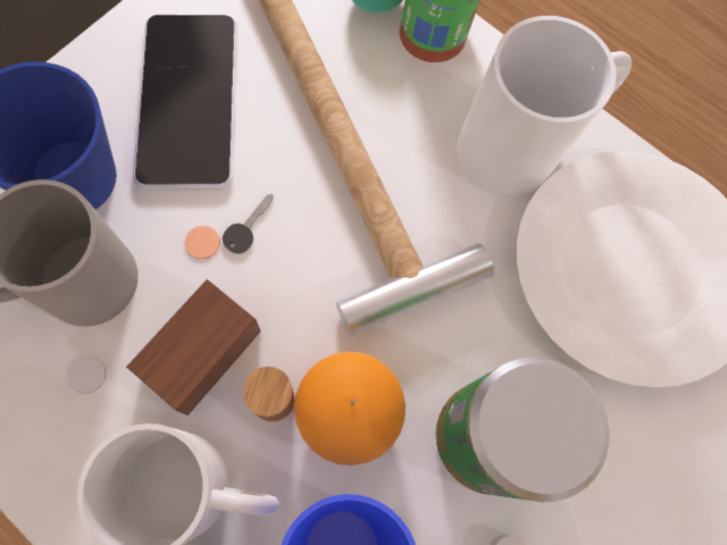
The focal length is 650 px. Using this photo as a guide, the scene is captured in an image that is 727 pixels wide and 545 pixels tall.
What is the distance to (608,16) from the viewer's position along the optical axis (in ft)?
5.248

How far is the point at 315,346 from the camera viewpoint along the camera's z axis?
0.458m

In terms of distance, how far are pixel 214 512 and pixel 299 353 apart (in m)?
0.119

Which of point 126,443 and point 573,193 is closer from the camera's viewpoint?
point 126,443

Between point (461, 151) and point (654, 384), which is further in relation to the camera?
point (461, 151)

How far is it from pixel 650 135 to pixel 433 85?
1162 mm

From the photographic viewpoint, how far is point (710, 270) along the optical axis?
0.487 meters

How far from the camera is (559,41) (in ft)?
1.424

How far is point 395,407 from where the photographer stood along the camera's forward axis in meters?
0.395

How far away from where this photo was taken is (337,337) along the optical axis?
46.1 centimetres

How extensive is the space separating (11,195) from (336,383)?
8.75 inches

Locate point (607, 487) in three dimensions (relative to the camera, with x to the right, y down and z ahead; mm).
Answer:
(163, 144, 444)

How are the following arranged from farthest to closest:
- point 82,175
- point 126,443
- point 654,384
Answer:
point 654,384 > point 82,175 > point 126,443

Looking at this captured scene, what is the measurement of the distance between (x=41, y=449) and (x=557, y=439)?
1.067 feet

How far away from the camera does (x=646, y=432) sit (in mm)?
457

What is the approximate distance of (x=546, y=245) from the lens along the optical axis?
48.0cm

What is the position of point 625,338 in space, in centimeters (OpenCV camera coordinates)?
(18.4, 4.7, 46.8)

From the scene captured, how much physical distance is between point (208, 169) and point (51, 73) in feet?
0.396

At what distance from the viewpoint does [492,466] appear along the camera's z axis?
33.6cm

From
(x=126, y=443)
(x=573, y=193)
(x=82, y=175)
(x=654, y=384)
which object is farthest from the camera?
(x=573, y=193)

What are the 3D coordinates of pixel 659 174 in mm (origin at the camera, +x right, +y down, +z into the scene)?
(222, -74, 500)

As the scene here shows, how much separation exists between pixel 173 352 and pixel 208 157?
0.514ft
